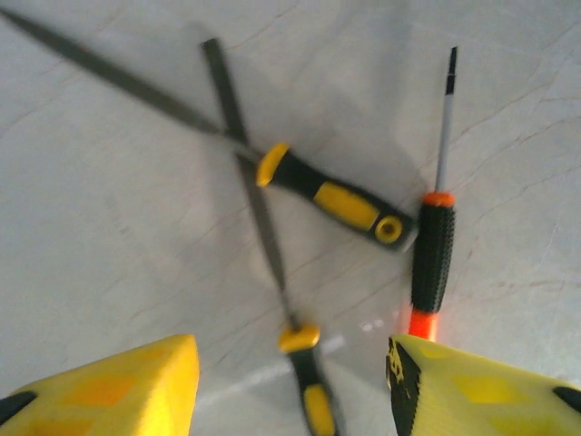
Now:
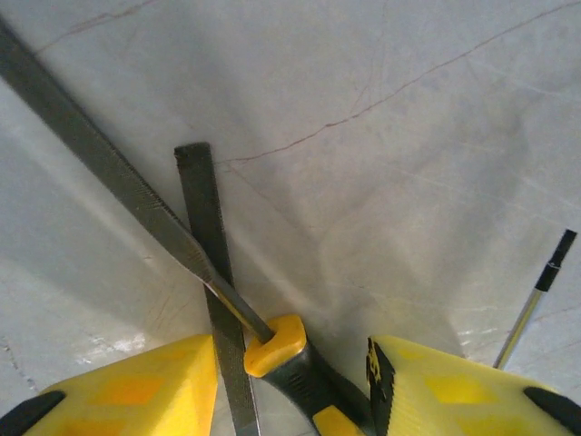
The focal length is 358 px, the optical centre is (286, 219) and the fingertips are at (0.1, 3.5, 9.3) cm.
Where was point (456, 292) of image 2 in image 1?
[394, 118]
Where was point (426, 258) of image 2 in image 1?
[363, 93]
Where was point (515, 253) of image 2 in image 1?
[425, 78]
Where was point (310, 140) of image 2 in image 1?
[268, 28]
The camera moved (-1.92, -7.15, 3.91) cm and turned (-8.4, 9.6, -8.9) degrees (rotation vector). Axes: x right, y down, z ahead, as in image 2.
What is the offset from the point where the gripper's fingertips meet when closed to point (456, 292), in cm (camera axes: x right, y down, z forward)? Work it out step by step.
Match in image 1: (394, 118)
Lens distortion: small
Without the rotation = (394, 118) rotated by (8.4, -9.6, 8.9) degrees = (353, 78)
Disparity in y = 78 - 292 = -214 px
Pixels from centre = 78 - 219 = -141 px
Depth = (focal length * move down - pixels from centre * move ahead) / disparity = (358 * (-7.15) - (-141) * 3.91) / (-214) = (-2559.7 - (-551.31)) / (-214) = -2008.39 / (-214) = 9.4 cm
Right of the camera = (x - centre x) * depth / focal length = (456 - 286) * 9.4 / 358 = 4.5 cm
Down from the camera = (y - centre y) * depth / focal length = (292 - 219) * 9.4 / 358 = 1.9 cm
From the fingertips = (right, down, depth) - fingertips = (4.5, 1.9, 9.4) - (0.1, 3.5, 9.3) = (4.4, -1.6, 0.1) cm
Would the fingertips close on that exact spot? maybe
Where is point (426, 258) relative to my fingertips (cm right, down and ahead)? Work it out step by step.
Match in image 1: (363, 93)
Lens distortion: small
Without the rotation = (363, 93) rotated by (8.4, -9.6, 8.9) degrees = (328, 44)
Disparity in y = 44 - 258 = -214 px
Pixels from centre = 44 - 219 = -175 px
Depth = (focal length * move down - pixels from centre * move ahead) / disparity = (358 * (-7.15) - (-175) * 3.91) / (-214) = (-2559.7 - (-684.25)) / (-214) = -1875.45 / (-214) = 8.8 cm
Right of the camera = (x - centre x) * depth / focal length = (426 - 286) * 8.8 / 358 = 3.4 cm
Down from the camera = (y - centre y) * depth / focal length = (258 - 219) * 8.8 / 358 = 1.0 cm
From the fingertips = (right, down, depth) - fingertips = (3.4, 1.0, 8.8) - (0.1, 3.5, 9.3) = (3.3, -2.5, -0.5) cm
Would the fingertips close on that exact spot? no
